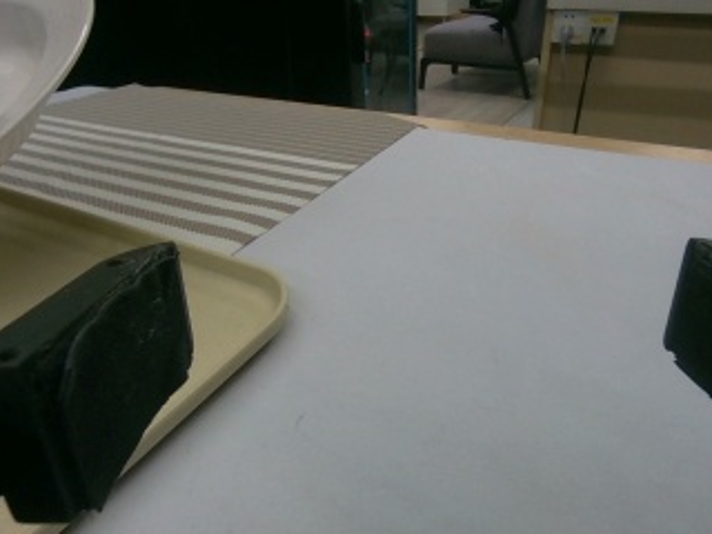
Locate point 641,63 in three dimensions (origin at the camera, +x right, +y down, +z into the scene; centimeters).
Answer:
(79.3, -56.5, 127.4)

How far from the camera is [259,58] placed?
4.596ft

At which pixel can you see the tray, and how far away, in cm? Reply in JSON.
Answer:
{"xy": [223, 297], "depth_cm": 24.6}

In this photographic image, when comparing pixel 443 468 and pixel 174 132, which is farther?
pixel 174 132

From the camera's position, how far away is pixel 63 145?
1.572ft

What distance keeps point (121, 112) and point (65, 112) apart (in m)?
0.074

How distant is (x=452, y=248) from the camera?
0.909 ft

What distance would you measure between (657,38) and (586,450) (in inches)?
57.69

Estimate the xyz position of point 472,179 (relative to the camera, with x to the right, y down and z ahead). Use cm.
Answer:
(8.8, -6.6, 35.6)

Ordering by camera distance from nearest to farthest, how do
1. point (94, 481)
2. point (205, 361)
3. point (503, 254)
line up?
point (94, 481) < point (205, 361) < point (503, 254)

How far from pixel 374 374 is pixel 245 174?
0.797ft

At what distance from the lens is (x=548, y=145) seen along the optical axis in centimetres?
40.8

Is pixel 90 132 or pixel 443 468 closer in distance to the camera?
pixel 443 468

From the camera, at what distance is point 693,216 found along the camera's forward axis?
286 mm

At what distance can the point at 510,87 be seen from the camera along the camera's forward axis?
11.240ft

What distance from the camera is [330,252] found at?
28.1 cm

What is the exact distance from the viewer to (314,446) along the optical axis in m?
0.171

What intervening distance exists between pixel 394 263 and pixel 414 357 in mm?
74
